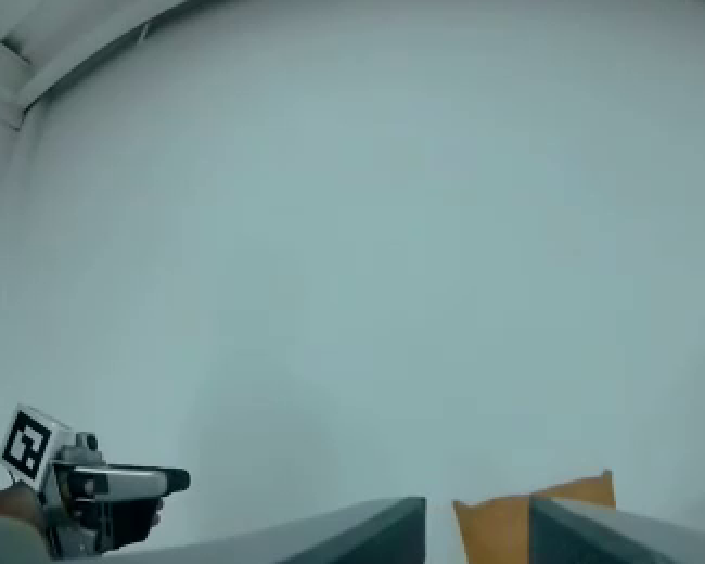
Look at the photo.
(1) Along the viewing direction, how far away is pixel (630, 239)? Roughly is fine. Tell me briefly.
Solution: About 66 cm from the camera.
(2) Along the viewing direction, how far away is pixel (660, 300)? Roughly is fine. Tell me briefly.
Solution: About 61 cm from the camera.
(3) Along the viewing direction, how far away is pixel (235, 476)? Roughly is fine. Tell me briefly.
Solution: About 84 cm from the camera.
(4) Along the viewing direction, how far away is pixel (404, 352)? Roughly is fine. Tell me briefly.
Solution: About 77 cm from the camera.
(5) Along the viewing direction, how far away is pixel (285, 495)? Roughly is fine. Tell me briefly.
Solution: About 79 cm from the camera.
